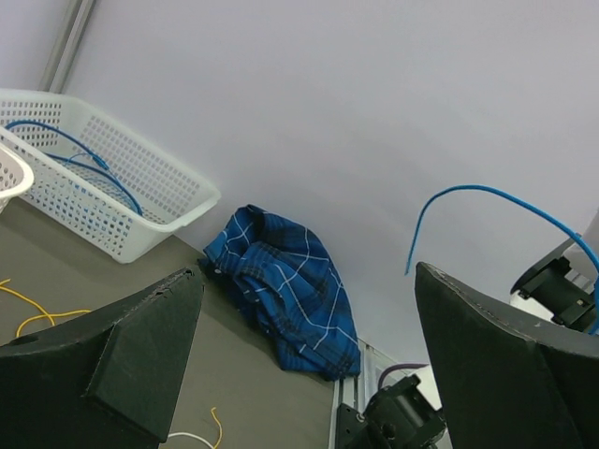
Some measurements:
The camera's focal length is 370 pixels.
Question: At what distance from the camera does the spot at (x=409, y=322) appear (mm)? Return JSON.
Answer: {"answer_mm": 750}

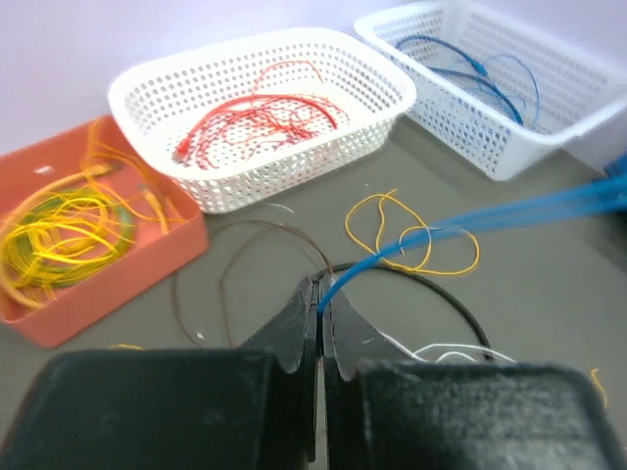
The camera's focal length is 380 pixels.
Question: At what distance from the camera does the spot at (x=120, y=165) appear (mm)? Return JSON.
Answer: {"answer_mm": 478}

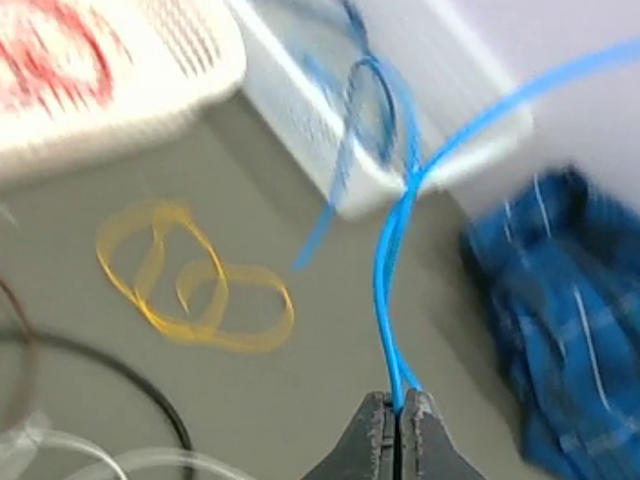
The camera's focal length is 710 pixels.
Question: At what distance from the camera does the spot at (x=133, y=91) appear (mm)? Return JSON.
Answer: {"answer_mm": 666}

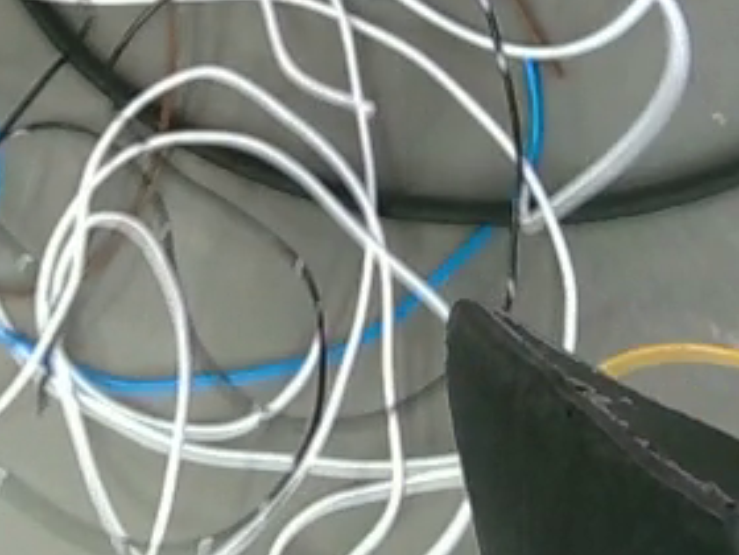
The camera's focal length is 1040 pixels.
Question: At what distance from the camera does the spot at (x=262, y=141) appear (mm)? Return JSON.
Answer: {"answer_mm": 247}

